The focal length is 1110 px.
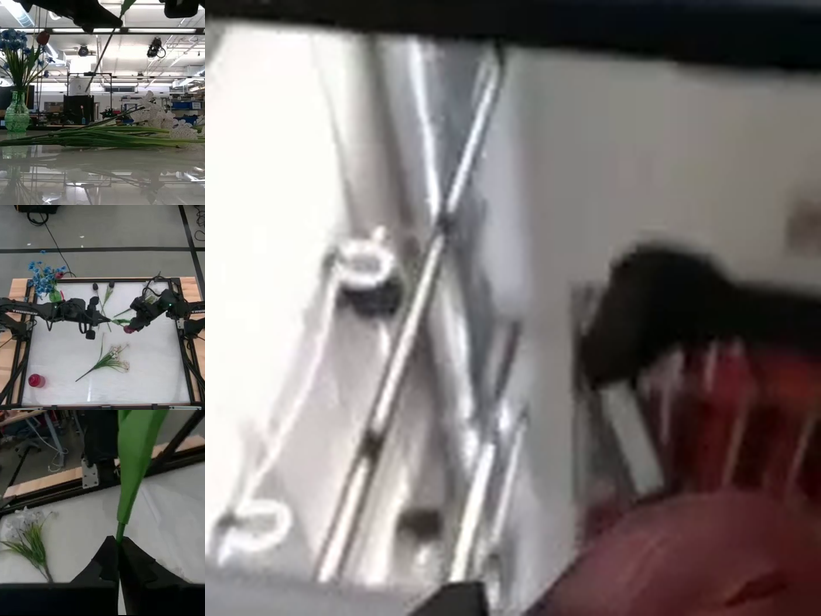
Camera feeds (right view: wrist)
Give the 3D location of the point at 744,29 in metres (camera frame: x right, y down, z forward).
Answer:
(0.129, -0.153, 0.623)

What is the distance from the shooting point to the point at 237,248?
3.632 meters

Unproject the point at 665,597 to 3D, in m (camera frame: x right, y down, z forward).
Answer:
(0.013, 0.025, 0.092)

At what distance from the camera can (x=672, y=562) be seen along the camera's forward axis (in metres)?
0.094

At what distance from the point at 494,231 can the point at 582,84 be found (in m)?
0.715

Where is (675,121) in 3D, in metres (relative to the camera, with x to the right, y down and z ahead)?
(0.693, -0.774, 4.711)

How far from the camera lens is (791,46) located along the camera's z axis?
0.624 meters

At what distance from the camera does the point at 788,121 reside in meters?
4.741

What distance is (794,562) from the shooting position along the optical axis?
9.4cm

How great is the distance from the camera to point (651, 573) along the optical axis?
0.308 ft

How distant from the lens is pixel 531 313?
4.741m

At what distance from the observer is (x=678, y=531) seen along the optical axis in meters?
0.096

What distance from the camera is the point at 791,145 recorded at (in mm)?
4721
